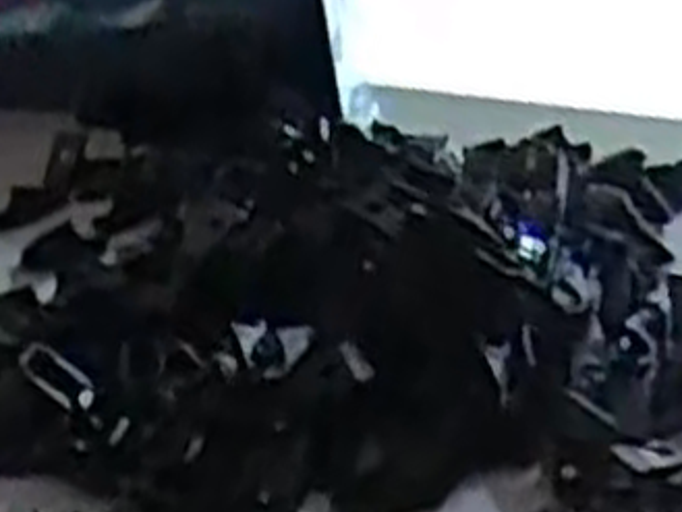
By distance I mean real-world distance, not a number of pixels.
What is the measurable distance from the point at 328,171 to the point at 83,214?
158 millimetres

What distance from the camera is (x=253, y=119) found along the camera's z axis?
871 mm

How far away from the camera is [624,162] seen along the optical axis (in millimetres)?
784

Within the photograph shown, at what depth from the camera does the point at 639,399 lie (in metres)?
0.63

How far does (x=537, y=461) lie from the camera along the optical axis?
60.4 cm

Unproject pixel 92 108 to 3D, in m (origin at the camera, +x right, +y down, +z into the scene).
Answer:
(-0.153, -0.091, 0.996)

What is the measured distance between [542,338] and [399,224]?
0.274 feet

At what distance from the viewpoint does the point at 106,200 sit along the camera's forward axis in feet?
2.81

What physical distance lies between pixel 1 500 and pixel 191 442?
81 mm

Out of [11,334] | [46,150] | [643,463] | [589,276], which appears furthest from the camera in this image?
[46,150]

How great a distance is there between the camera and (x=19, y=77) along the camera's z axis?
1.03 metres

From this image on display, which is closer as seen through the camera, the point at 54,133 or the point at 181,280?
the point at 181,280

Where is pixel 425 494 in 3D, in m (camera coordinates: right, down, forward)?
(0.032, 0.088, 0.607)

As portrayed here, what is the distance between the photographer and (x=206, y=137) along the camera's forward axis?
35.02 inches

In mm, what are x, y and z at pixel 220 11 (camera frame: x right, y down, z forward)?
(-65, -132, 870)

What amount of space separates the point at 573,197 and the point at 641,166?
0.06 m

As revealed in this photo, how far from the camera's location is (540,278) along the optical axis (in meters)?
0.66

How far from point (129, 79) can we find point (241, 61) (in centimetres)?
11.3

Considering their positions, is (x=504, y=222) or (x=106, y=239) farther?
(x=106, y=239)

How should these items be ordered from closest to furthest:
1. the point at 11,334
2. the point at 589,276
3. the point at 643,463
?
the point at 643,463 < the point at 589,276 < the point at 11,334

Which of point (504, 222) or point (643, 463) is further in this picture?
point (504, 222)

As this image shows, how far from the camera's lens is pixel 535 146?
792 millimetres

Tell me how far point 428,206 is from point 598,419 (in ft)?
0.41
